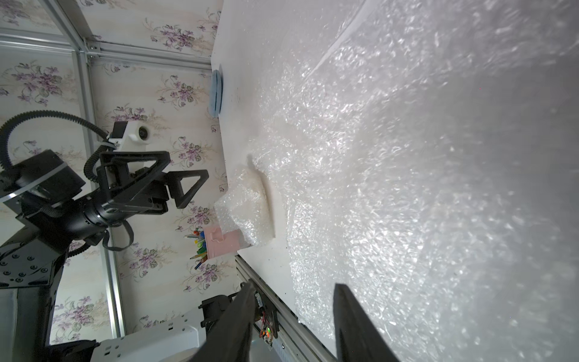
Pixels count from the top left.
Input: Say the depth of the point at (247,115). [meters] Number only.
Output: 0.463
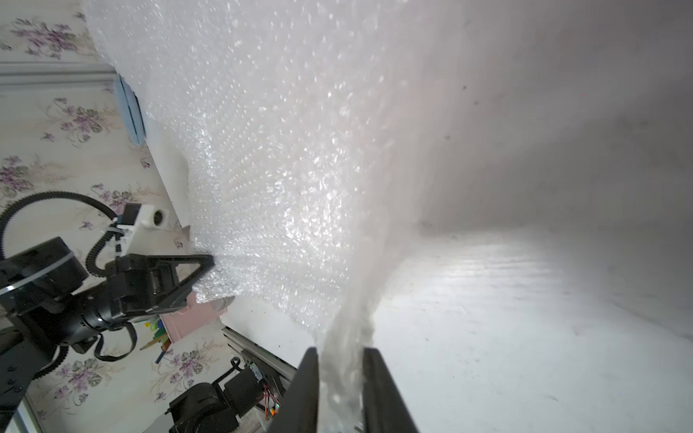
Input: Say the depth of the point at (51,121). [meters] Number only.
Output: 0.612
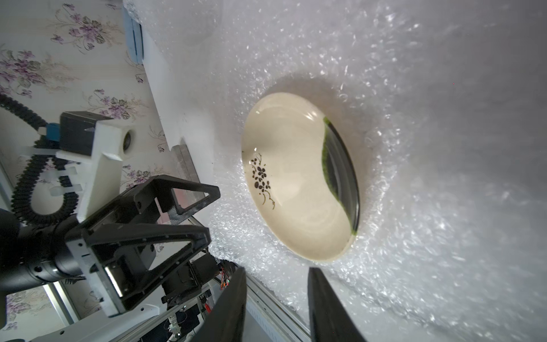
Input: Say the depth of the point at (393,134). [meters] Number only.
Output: 0.119
